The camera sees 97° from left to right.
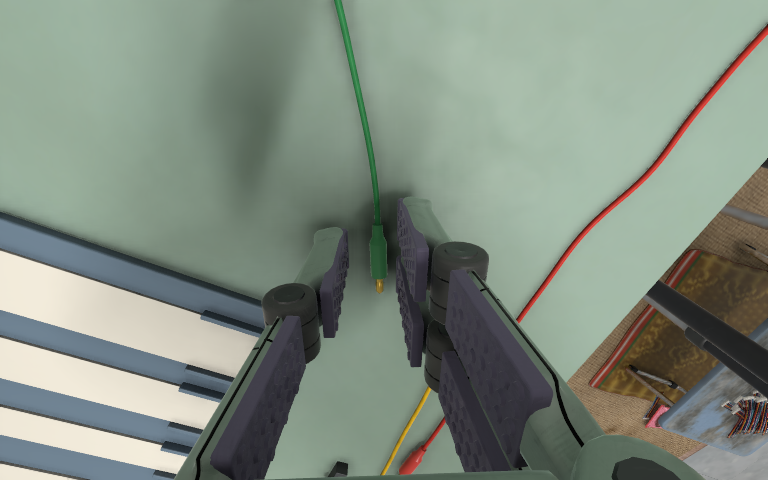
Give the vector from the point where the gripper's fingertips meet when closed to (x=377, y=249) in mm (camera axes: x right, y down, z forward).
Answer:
(1, -6, 27)

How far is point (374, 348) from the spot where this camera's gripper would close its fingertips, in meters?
0.08

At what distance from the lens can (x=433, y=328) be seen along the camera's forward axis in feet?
0.33

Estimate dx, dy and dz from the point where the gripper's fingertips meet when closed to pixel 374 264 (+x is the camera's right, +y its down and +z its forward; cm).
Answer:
(0.0, 0.1, 3.1)

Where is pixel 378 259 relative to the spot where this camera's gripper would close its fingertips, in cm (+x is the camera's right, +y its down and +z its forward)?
(0.2, -0.1, 2.9)

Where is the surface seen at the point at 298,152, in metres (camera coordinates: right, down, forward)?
(-0.037, -0.038, 0.145)

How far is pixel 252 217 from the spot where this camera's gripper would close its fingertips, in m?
0.07

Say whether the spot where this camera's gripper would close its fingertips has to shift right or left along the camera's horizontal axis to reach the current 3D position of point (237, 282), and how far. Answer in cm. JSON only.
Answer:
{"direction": "left", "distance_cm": 6.9}

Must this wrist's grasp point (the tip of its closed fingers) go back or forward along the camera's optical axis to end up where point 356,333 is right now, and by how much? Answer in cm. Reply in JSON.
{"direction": "forward", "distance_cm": 5.6}

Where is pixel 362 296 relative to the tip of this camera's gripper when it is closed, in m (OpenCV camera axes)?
(-0.007, 0.019, 0.046)

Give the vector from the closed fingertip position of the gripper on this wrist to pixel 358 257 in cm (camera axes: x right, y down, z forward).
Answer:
(-0.8, -0.2, 3.7)

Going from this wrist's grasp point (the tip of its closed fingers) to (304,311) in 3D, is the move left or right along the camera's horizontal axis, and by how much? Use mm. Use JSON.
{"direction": "left", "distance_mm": 17}

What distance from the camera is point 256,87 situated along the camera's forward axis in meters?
0.14

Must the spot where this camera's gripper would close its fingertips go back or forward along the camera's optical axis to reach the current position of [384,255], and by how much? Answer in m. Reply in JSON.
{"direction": "forward", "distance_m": 0.029}

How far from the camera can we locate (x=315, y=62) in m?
0.13

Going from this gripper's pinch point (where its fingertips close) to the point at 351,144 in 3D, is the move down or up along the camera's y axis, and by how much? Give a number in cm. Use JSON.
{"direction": "up", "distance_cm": 5.1}

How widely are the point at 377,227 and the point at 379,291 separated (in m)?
0.03

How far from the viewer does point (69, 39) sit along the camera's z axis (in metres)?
0.13
